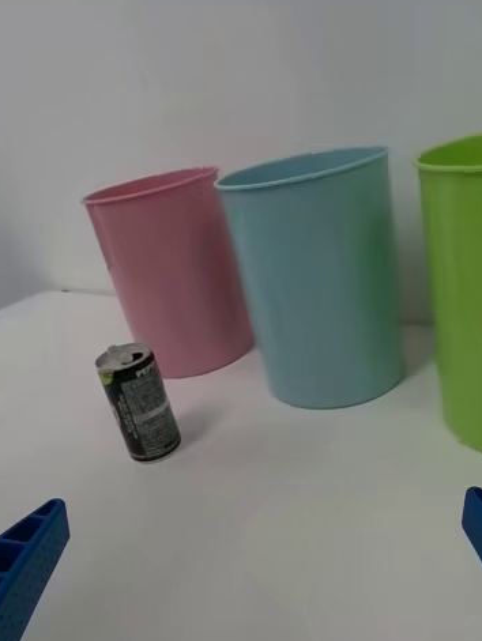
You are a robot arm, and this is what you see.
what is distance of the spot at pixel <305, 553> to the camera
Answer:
35.8 centimeters
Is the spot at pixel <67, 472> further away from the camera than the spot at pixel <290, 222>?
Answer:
yes
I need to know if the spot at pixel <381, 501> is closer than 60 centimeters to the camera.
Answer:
yes
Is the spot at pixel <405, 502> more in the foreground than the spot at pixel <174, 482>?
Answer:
yes
